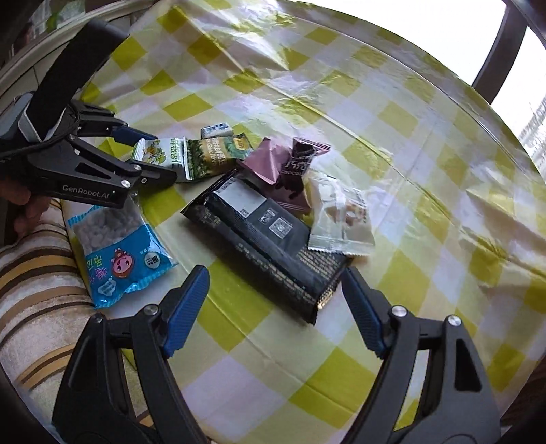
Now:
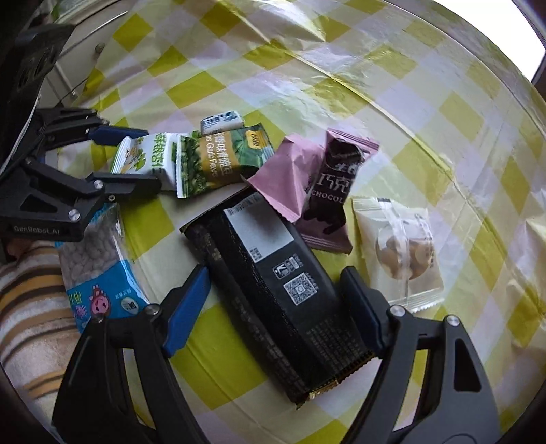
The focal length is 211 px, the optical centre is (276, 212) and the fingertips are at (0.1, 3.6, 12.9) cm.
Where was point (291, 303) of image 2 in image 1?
[278, 238]
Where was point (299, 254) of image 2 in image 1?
[273, 207]
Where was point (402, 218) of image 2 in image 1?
[344, 188]
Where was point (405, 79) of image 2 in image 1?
[352, 96]
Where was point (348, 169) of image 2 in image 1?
[306, 157]
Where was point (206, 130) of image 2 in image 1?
[207, 135]
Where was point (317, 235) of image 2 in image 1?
[285, 201]
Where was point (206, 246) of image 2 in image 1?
[207, 216]
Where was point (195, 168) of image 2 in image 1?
[200, 159]
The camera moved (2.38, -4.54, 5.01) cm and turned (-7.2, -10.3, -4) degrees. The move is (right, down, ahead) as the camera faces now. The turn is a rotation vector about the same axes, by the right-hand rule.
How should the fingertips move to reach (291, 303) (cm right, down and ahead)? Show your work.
In image 1: (278, 238)
Lens distortion: small
Without the rotation = (278, 238) rotated by (7.2, 10.3, 4) degrees = (315, 213)
Parallax in y = 213 - 303 = -90 px
Pixels from centre = 213 - 212 = 1 px
Depth = (focal length * move down - pixels from centre * move ahead) / parallax = (211 * (-4.54) - 1 * 5.01) / (-90) = (-957.94 - 5.01) / (-90) = -962.95 / (-90) = 10.7 cm
Right of the camera ≈ 0.8 cm
Down from the camera ≈ 5.0 cm
Offset = (right, down, depth) - fingertips = (0.8, 5.0, 10.7) - (0.1, 3.6, 12.9) = (0.7, 1.4, -2.2) cm
Would the fingertips close on that exact spot? yes
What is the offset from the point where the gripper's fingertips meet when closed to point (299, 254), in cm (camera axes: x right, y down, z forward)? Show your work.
In image 1: (273, 207)
Lens distortion: small
Without the rotation = (273, 207) rotated by (7.2, 10.3, 4) degrees = (313, 181)
Parallax in y = 181 - 254 = -73 px
Pixels from centre = 181 - 212 = -31 px
Depth = (focal length * move down - pixels from centre * move ahead) / parallax = (211 * (-4.54) - (-31) * 5.01) / (-73) = (-957.94 - (-155.31)) / (-73) = -802.63 / (-73) = 11.0 cm
Right of the camera = (x - centre x) * depth / focal length = (299 - 276) * 11.0 / 211 = 1.2 cm
Down from the camera = (y - centre y) * depth / focal length = (254 - 212) * 11.0 / 211 = 2.2 cm
Offset = (right, down, depth) - fingertips = (1.2, 2.2, 11.0) - (0.1, 3.6, 12.9) = (1.1, -1.4, -1.9) cm
Would the fingertips close on that exact spot? no
